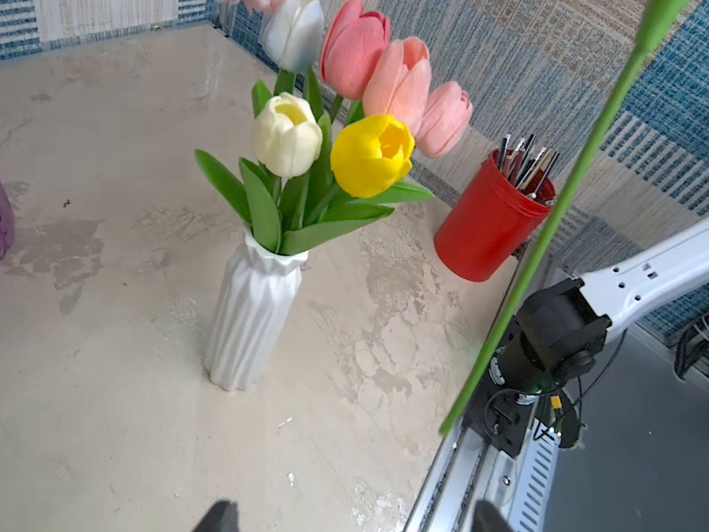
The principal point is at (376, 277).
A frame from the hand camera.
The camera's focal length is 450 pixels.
(1) Give the vector from the gripper fingertips to the white vase in mm, in the camera frame with x right, y down, z forward.
Solution: (-71, -45, 230)
